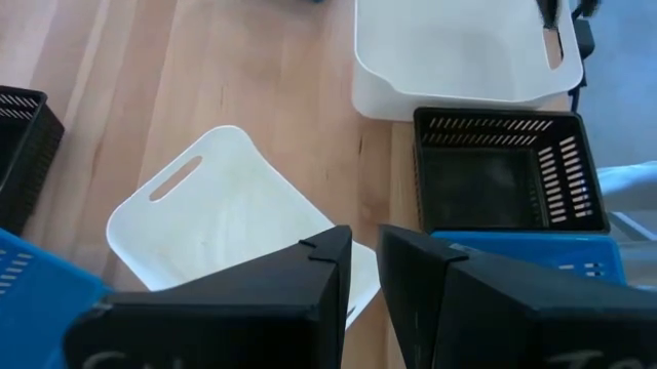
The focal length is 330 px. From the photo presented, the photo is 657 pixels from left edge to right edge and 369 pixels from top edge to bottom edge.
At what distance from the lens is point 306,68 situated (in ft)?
1.372

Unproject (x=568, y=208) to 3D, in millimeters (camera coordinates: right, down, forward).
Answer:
(234, 21, 326)

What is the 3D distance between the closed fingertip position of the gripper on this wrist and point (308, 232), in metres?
0.241

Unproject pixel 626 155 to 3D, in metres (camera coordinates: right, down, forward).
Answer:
(1.075, -0.118, 1.196)

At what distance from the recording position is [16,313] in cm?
30.2

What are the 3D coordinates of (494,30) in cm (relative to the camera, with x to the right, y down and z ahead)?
(21.0, -20.3, 42.5)

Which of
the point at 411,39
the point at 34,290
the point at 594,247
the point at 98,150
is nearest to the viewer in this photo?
the point at 594,247

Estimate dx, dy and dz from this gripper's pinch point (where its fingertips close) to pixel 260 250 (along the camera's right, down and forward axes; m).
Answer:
(-0.082, 0.045, 0.226)

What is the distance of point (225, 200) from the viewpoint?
1.142ft

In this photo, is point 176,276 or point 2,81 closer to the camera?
point 176,276

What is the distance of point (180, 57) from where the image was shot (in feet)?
1.339

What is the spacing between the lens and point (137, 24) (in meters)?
0.420

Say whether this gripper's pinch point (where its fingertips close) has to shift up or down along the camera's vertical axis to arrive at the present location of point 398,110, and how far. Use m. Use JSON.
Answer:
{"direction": "up", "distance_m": 0.099}

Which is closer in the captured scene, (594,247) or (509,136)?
(594,247)

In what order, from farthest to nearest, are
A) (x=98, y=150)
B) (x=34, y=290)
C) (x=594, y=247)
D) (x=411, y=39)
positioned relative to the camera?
(x=411, y=39), (x=98, y=150), (x=34, y=290), (x=594, y=247)

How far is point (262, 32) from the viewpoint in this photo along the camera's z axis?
43.1 cm

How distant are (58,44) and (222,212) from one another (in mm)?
304

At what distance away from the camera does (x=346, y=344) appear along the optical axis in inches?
12.44

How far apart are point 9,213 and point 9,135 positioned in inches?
4.22

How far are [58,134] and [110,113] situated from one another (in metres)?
0.056

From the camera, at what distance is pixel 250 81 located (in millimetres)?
405

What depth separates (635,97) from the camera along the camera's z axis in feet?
4.229

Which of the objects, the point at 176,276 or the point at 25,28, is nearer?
the point at 176,276

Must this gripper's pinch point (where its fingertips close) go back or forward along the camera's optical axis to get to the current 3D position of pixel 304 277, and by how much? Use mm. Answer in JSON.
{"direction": "back", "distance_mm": 55}

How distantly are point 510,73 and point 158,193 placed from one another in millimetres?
413

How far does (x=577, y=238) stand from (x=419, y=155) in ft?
0.461

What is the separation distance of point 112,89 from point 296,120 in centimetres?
21.9
